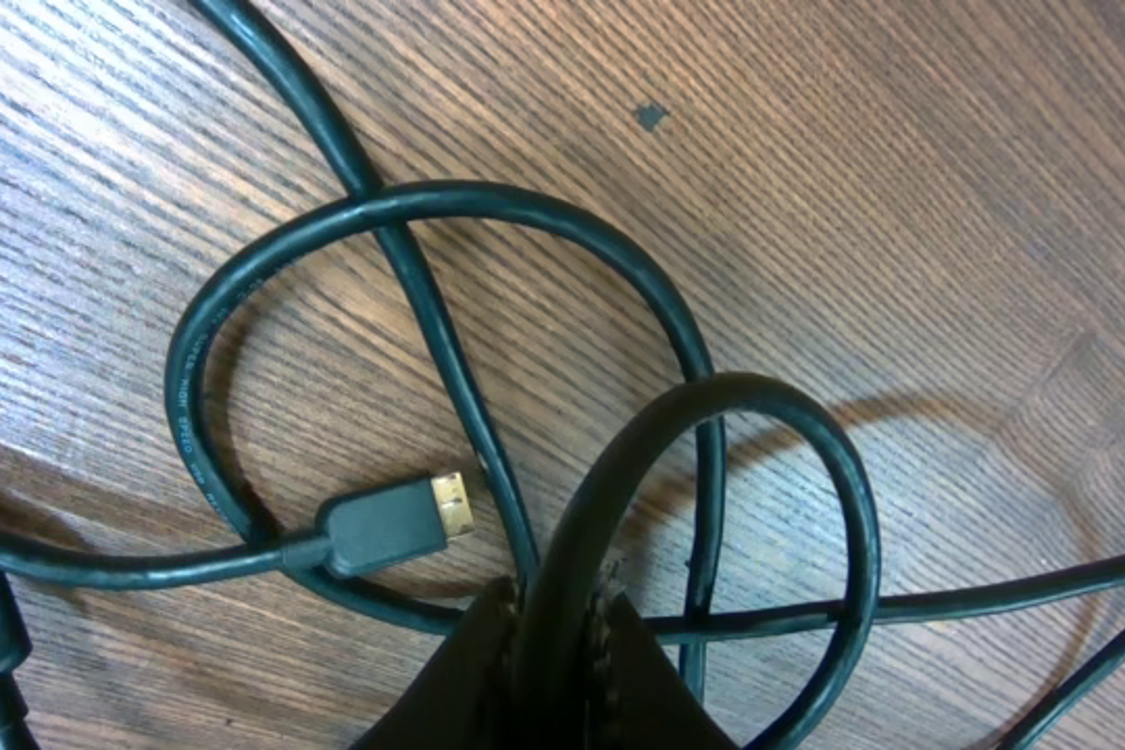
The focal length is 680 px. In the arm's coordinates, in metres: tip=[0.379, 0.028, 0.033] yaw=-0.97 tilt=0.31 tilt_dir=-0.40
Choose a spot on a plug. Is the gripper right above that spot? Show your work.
Plug: at (386, 523)
Spot straight below the gripper: (503, 489)
Error right in the picture: about -0.023 m
Error up in the picture: about -0.001 m
Picture right, in the arm's axes = (cos(yaw), sin(yaw)) = (cos(-0.97), sin(-0.97)) = (0.565, -0.825)
Picture up, in the arm's axes = (-sin(yaw), cos(yaw)) = (0.825, 0.565)
Move = error right * picture right + error up * picture up = -0.023 * (0.565, -0.825) + (-0.001) * (0.825, 0.565) = (-0.014, 0.018) m
New position = tip + move = (0.379, 0.028) + (-0.014, 0.018) = (0.365, 0.046) m
Distance to move = sqrt((-0.014)^2 + 0.018^2) = 0.023 m
Lined up (within 0.02 m)? 0.023 >= 0.02, so no
